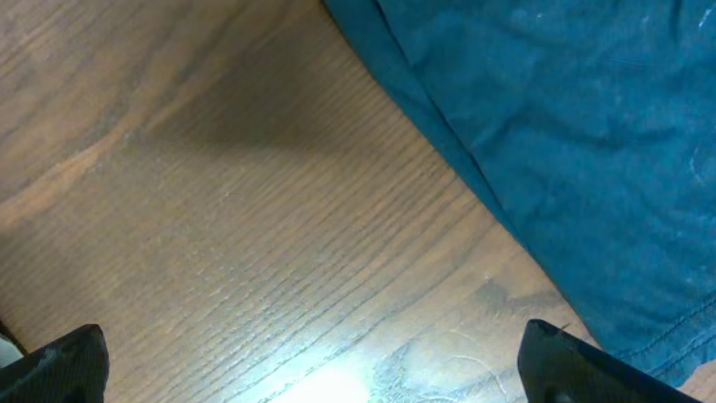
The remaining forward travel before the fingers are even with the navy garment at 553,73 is 17 centimetres.
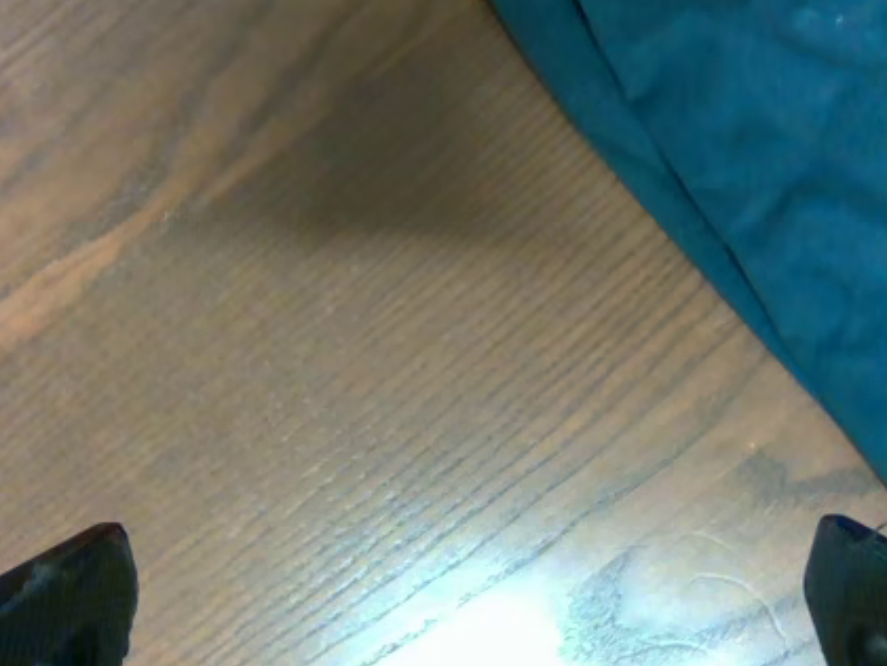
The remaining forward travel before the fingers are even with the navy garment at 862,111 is 17 centimetres.
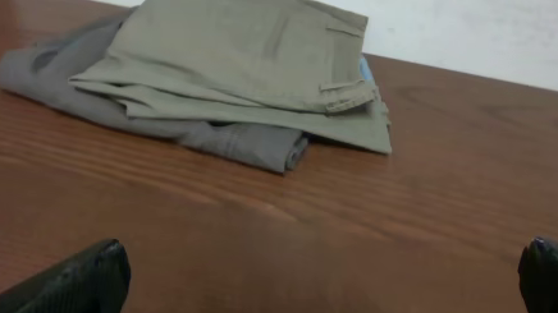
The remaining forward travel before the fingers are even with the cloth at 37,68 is 30 centimetres.
